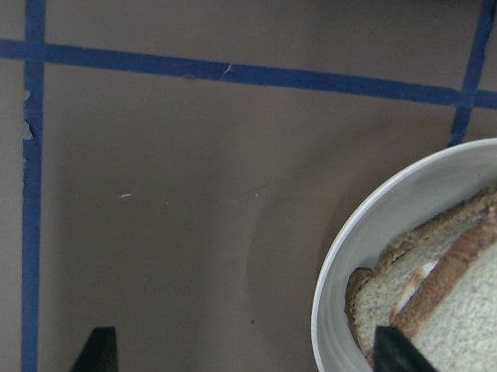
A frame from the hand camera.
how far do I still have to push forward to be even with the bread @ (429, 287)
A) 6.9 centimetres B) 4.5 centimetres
A
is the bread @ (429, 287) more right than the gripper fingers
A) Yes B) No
A
